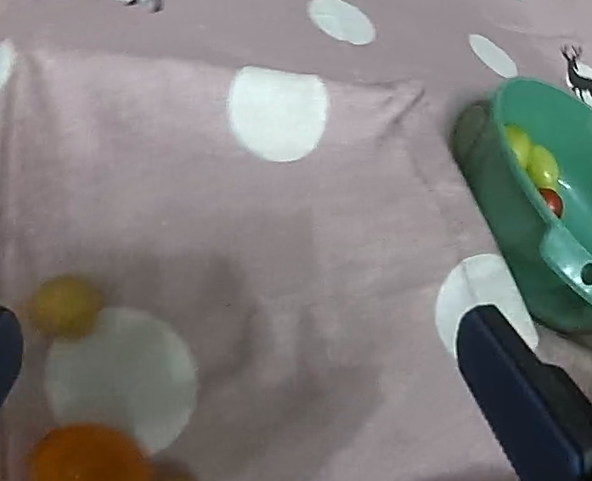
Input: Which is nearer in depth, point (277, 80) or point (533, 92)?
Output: point (277, 80)
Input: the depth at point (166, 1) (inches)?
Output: 14.6
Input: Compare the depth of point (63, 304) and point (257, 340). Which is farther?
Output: point (257, 340)
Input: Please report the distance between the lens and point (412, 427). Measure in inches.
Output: 9.9
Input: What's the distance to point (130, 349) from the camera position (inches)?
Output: 8.8
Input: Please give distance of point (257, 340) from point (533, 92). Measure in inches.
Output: 11.8
